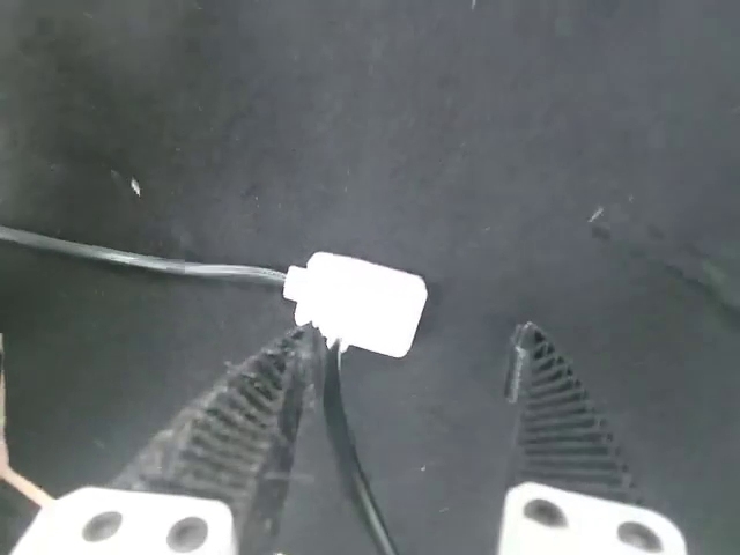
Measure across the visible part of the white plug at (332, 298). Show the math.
Actual size ≈ 5.7 cm
Endpoints: (285, 286), (418, 322)
Size in the image = sqrt((418 - 285)^2 + (322 - 286)^2) = 138 px
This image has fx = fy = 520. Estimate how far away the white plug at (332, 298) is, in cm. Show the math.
Distance = focal length * actual size / size in the image = 520 * 5.7 / 138 = 21.5 cm
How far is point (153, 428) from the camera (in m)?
0.236
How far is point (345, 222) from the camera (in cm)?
22.0
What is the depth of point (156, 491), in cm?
7.9
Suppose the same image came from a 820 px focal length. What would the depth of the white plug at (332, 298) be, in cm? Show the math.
Distance = focal length * actual size / size in the image = 820 * 5.7 / 138 = 33.9 cm
